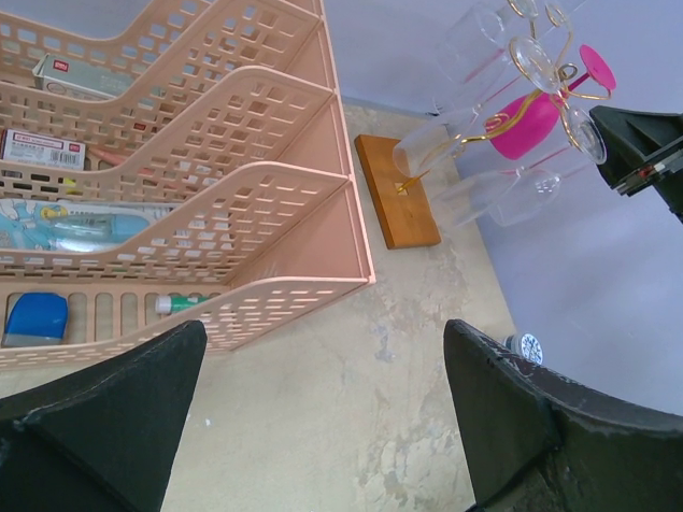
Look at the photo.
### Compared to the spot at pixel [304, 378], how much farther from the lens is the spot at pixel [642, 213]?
roughly 142 mm

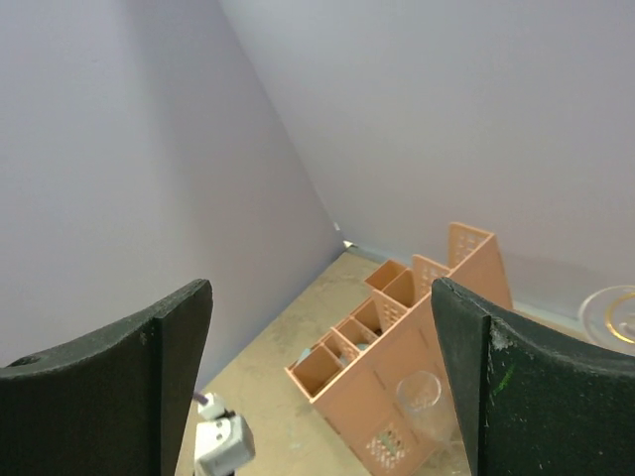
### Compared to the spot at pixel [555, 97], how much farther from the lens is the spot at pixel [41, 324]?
roughly 290 mm

